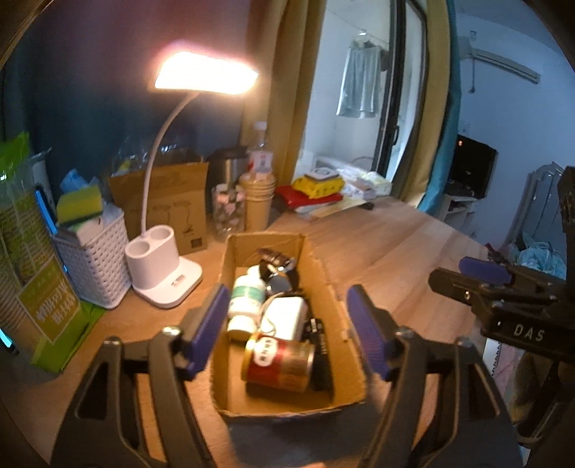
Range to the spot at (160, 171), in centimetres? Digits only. 27.2
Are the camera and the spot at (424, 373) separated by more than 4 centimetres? Yes
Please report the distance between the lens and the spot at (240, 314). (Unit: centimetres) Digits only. 23.7
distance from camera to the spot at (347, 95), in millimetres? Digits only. 1701
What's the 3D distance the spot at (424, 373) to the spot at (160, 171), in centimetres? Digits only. 34.3
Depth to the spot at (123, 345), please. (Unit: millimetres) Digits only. 64
